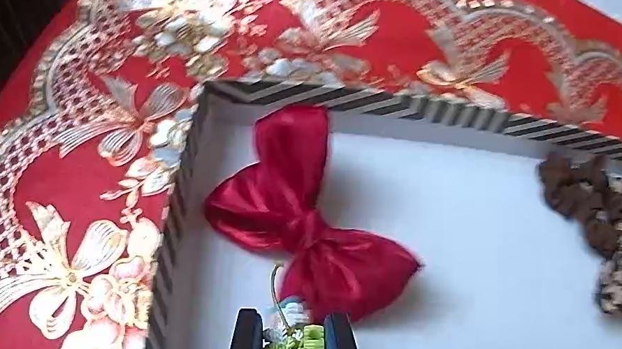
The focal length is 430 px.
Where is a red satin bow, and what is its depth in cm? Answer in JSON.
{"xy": [356, 272], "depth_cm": 18.8}
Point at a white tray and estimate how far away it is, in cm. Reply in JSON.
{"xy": [499, 335], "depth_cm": 20.2}
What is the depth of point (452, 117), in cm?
23.6
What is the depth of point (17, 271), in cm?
19.8
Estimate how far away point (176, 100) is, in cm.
25.8
